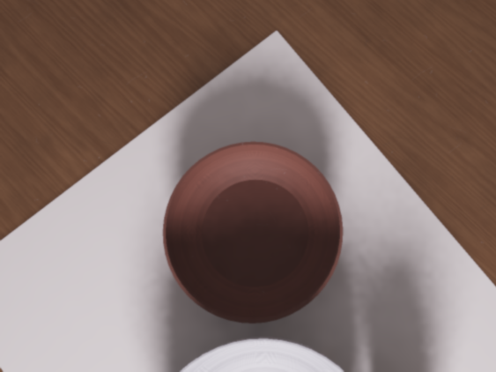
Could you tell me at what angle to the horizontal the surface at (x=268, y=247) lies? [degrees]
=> 0°
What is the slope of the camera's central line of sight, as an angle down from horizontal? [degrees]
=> 82°
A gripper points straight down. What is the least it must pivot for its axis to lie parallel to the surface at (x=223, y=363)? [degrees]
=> 43°
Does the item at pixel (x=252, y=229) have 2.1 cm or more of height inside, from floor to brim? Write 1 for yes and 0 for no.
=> 1
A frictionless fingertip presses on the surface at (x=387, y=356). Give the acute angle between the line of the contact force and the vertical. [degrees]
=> 0°
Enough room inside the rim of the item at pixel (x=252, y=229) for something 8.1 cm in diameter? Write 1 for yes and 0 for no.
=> 1
